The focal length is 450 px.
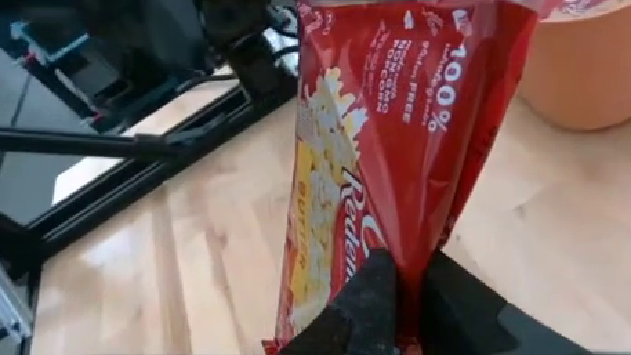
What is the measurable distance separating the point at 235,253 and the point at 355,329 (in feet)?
1.25

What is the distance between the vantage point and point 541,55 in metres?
0.29

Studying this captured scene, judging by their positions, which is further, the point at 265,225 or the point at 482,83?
the point at 265,225

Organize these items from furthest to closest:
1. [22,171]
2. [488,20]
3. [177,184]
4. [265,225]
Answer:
1. [22,171]
2. [177,184]
3. [265,225]
4. [488,20]

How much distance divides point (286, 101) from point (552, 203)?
0.34m

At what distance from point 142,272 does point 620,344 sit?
42.7cm

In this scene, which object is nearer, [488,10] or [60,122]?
[488,10]

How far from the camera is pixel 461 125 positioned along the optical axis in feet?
0.30

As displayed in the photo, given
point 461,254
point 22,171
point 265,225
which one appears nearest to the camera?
point 461,254

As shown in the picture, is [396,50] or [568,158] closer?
[396,50]

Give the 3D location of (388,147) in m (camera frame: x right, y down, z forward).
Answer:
(0.017, -0.007, 0.105)

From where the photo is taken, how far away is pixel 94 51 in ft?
7.77

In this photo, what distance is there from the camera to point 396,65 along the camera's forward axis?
10.6cm

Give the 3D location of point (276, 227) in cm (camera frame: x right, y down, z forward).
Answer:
(-3.6, 4.8, 43.0)

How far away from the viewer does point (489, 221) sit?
328 mm

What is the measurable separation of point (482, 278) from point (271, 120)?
1.088 ft

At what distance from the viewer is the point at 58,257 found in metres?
0.57

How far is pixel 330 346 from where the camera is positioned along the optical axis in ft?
0.20

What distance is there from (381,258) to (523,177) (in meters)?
0.29

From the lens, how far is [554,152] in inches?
13.40

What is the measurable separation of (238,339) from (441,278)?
318 millimetres

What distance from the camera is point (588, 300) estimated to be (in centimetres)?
26.2

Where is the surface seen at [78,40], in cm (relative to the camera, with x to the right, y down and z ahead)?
(-112.2, -64.9, 223.2)
